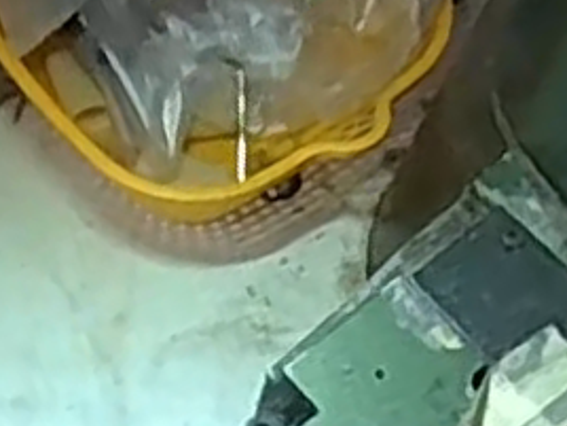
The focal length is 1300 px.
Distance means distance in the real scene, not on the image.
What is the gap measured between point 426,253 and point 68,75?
27.4 centimetres

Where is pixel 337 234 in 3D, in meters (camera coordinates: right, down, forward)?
(0.026, 0.010, 0.642)

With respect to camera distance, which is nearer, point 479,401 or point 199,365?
point 479,401

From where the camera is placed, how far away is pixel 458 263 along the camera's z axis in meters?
0.429

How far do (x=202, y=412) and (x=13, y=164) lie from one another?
0.516 ft

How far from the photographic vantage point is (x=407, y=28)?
24.59 inches

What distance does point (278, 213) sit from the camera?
64.3cm

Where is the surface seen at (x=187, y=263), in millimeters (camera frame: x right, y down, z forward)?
(-46, 24, 622)

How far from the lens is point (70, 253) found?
0.617 meters

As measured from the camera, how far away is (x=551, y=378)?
0.413 metres

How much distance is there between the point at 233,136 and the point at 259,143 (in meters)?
0.014

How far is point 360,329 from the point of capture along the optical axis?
414 mm

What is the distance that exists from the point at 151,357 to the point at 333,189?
12.8 centimetres

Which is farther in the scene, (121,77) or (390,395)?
(121,77)

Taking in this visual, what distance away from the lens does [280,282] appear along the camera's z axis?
24.53 inches

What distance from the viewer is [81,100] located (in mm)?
645

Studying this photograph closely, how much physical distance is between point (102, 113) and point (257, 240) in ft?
0.318

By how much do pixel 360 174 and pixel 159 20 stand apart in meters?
0.127

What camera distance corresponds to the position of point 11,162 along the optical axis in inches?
25.15

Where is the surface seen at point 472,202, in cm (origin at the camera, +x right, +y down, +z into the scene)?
(6.4, -0.4, 45.0)
